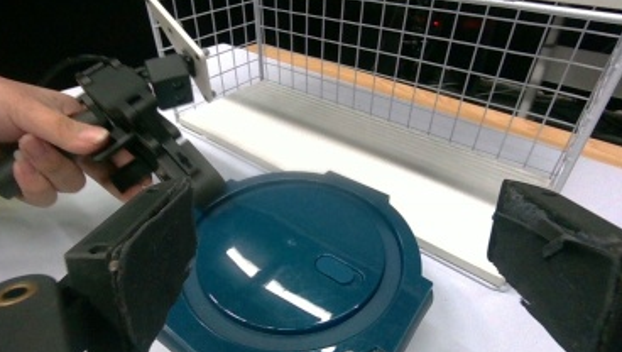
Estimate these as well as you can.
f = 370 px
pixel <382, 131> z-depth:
16.8 in
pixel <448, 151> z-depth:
15.5 in
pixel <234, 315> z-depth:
6.8 in
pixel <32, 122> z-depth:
9.0 in
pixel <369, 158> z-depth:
15.1 in
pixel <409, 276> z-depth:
7.6 in
